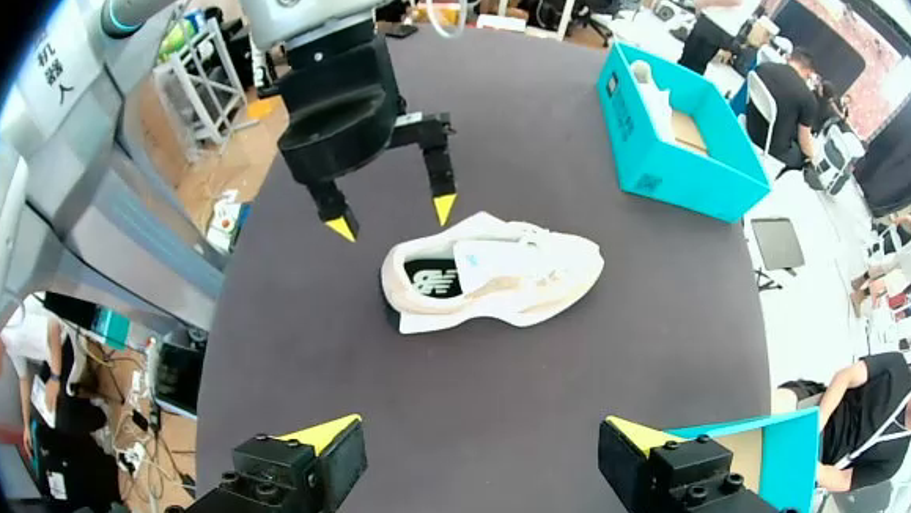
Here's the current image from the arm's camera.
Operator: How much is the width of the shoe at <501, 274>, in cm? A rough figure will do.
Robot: 13 cm.
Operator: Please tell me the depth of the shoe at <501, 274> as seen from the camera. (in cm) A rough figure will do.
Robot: 37 cm.
